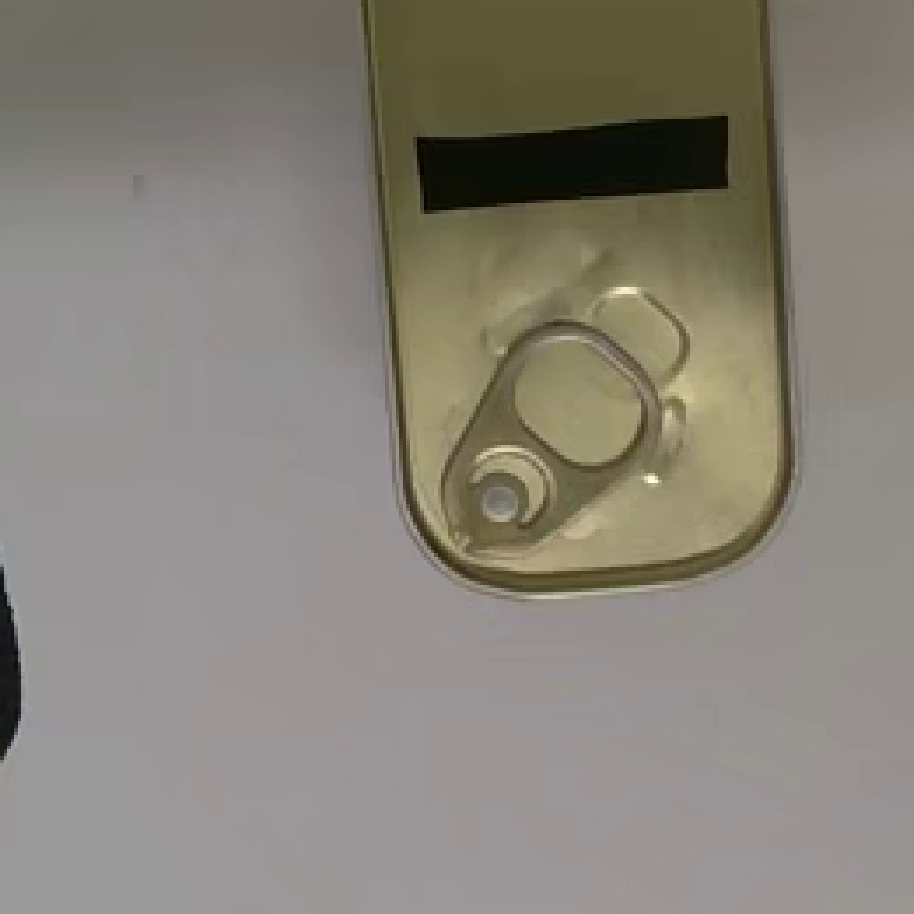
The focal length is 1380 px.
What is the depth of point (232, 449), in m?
0.232
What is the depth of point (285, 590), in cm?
23.5
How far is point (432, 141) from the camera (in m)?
0.188
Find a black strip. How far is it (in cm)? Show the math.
Location: (677, 155)
Endpoints: (422, 175), (726, 151)
Apparent size = sqrt((726 - 422)**2 + (175 - 151)**2) = 305 px
Physical size ~ 4.2 cm
Depth = focal length * physical size / apparent size = 1380 * 4.2 / 305 = 19.0 cm
